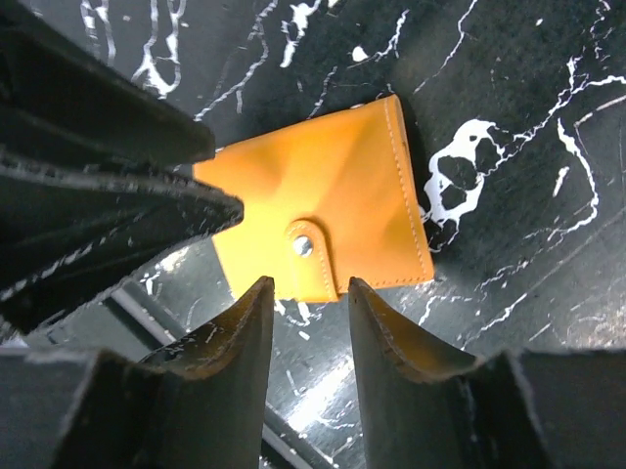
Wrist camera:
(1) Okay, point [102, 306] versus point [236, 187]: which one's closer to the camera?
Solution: Point [236, 187].
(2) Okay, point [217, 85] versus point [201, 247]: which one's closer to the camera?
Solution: Point [217, 85].
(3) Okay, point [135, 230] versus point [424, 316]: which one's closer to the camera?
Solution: Point [135, 230].
